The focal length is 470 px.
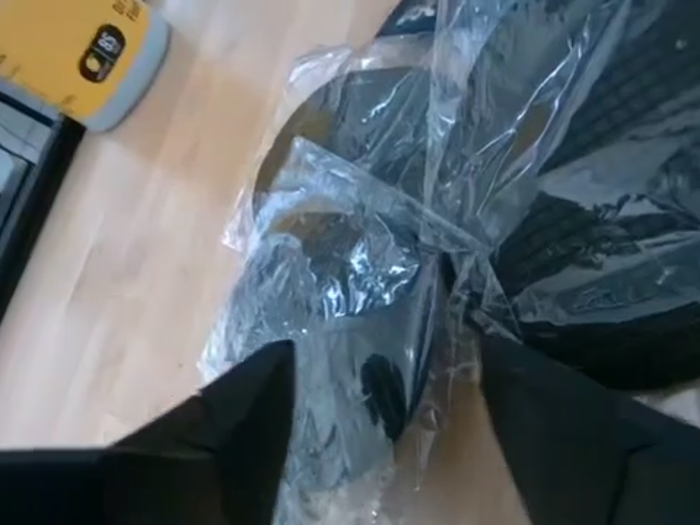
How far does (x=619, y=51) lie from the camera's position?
0.10m

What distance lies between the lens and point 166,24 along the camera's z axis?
1.041 feet

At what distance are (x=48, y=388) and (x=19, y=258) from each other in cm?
16.6

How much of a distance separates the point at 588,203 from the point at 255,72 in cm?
17.5

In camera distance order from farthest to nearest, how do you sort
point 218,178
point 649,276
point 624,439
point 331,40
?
point 218,178
point 331,40
point 649,276
point 624,439

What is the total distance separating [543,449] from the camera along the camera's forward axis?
78mm

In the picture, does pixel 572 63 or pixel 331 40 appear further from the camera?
pixel 331 40

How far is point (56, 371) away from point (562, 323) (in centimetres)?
27.3

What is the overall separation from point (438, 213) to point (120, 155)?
0.850ft

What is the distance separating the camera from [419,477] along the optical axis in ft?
0.36

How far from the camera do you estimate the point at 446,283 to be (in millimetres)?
106

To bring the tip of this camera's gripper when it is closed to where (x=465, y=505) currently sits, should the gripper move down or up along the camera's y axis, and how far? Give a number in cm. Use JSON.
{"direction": "down", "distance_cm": 3.3}

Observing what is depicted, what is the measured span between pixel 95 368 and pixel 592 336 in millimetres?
228

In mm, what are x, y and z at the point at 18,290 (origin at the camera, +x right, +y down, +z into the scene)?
(-252, 22, 351)

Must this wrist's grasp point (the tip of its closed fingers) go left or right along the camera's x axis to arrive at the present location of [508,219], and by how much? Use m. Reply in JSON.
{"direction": "right", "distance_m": 0.026}

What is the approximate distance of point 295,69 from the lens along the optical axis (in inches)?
7.67

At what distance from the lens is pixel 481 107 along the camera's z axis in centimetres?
11.1

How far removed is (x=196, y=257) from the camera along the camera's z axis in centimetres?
20.4

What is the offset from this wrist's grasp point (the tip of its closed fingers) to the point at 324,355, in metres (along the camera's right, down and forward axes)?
(-0.014, 0.002, 0.005)

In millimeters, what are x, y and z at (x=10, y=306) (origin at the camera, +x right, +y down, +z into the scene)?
(-259, 34, 353)

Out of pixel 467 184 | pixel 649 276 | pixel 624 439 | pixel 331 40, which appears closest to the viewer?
pixel 624 439

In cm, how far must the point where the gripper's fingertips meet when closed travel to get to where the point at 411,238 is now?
2.7

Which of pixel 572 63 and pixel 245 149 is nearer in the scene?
pixel 572 63

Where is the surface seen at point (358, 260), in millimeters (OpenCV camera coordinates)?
(2, 0, 117)

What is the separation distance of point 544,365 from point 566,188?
0.120ft

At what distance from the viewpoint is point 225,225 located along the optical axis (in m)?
0.20

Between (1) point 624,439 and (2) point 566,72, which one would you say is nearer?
(1) point 624,439
